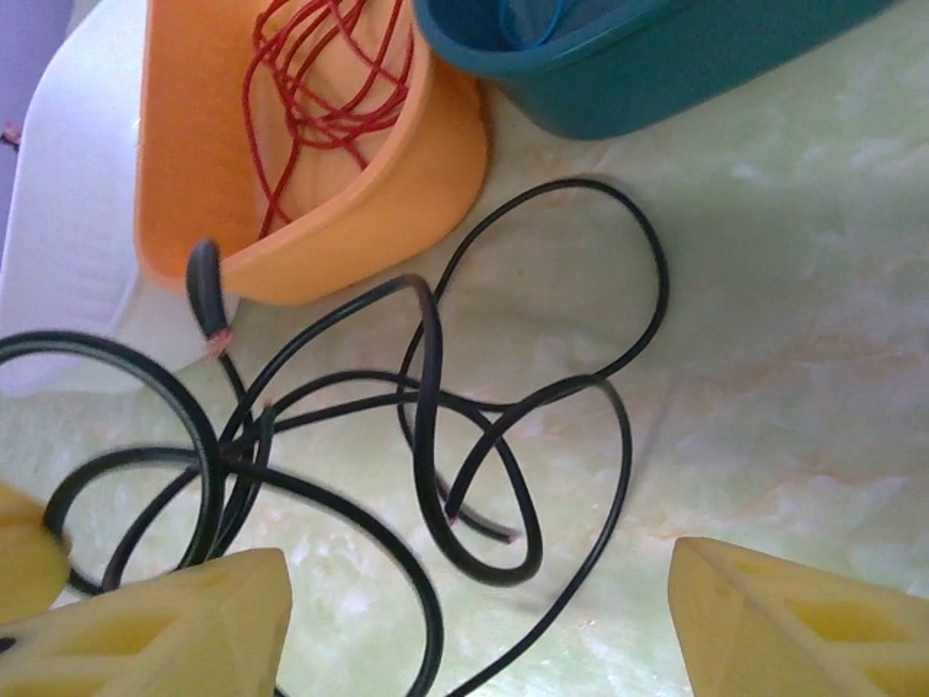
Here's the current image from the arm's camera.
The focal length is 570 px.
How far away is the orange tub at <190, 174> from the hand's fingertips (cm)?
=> approximately 26.5 centimetres
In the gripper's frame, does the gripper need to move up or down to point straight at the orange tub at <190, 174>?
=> up
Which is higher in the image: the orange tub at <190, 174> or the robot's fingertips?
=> the orange tub at <190, 174>
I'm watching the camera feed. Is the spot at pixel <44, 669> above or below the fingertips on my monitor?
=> below
